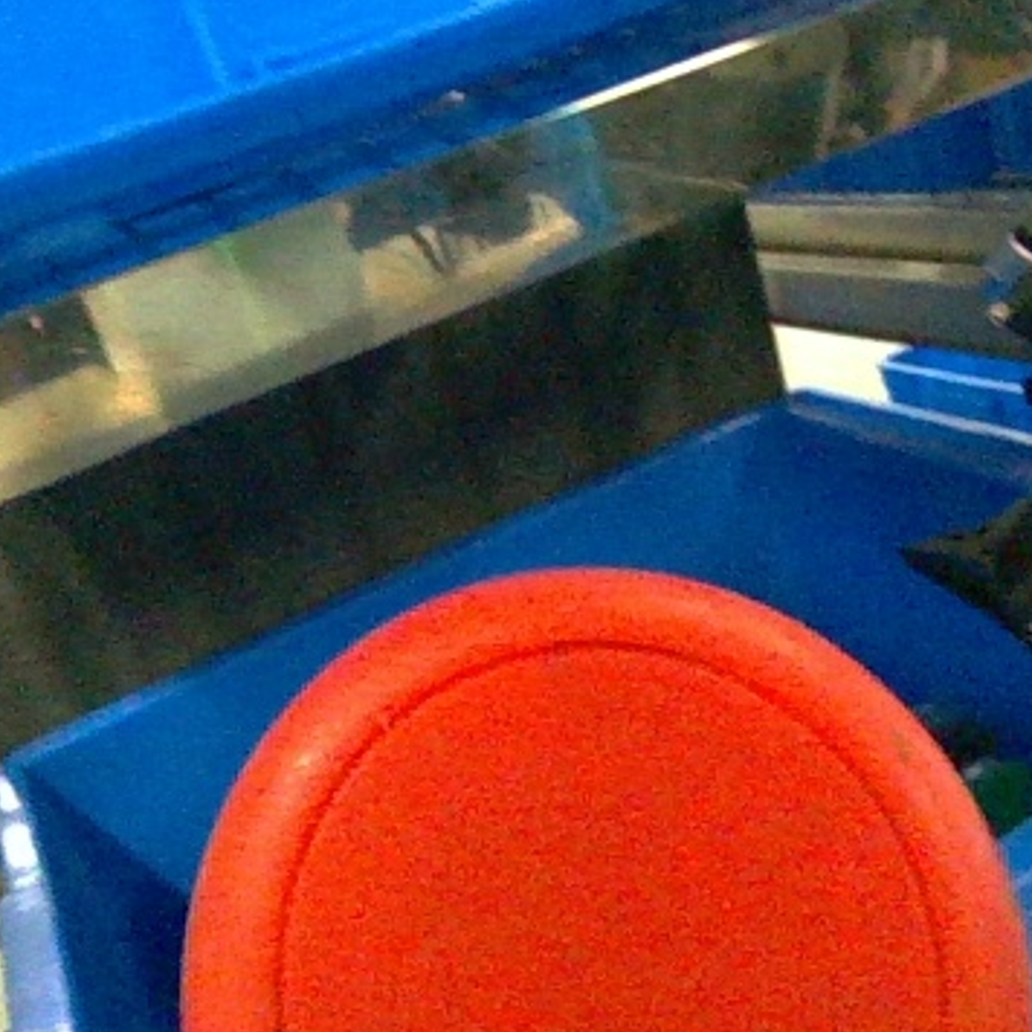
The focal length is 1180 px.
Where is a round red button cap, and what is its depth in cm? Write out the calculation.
Position in the image: (604, 914)
Edges: (195, 901), (1016, 901)
Size in the image = 1016 - 195 = 821 px
Real size ~ 4.8 cm
Distance from the camera = focal length * real size / size in the image = 1180 * 4.8 / 821 = 6.9 cm
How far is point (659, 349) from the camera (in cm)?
65.4
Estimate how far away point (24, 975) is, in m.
0.415
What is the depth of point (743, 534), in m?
0.679
